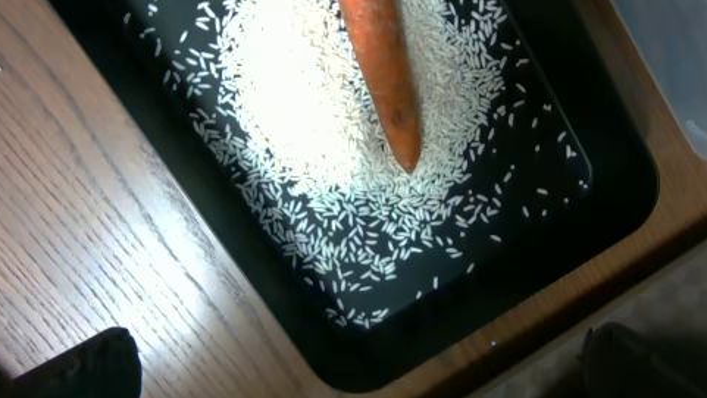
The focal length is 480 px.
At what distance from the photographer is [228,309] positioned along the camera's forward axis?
26.4 centimetres

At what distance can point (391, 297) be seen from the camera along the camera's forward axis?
26.3 cm

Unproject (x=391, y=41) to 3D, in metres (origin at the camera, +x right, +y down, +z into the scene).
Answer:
(0.018, -0.073, 0.218)

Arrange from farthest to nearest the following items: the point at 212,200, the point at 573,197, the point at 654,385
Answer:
the point at 573,197 > the point at 212,200 > the point at 654,385

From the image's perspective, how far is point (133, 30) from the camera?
22.9cm

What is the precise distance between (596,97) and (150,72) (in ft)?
0.704

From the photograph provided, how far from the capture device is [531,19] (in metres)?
0.228

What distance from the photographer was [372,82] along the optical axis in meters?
0.224

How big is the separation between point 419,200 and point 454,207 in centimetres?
2.0

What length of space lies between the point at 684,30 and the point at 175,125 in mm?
238

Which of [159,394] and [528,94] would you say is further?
[159,394]

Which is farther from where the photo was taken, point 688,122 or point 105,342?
point 688,122

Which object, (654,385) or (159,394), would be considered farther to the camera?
(159,394)

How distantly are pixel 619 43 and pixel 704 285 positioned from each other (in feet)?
0.488

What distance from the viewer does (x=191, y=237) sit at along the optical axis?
0.254 m

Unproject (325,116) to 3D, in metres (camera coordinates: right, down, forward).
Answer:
(-0.014, -0.042, 0.241)

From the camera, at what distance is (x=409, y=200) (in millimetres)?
253

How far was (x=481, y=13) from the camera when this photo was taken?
9.31 inches

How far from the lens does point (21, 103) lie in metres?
0.235

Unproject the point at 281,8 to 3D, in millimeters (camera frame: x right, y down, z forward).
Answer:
(-35, -93, 229)

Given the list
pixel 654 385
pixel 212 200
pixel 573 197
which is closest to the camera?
pixel 654 385

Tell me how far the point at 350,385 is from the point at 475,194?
11.5 centimetres

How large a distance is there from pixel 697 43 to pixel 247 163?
21.4cm
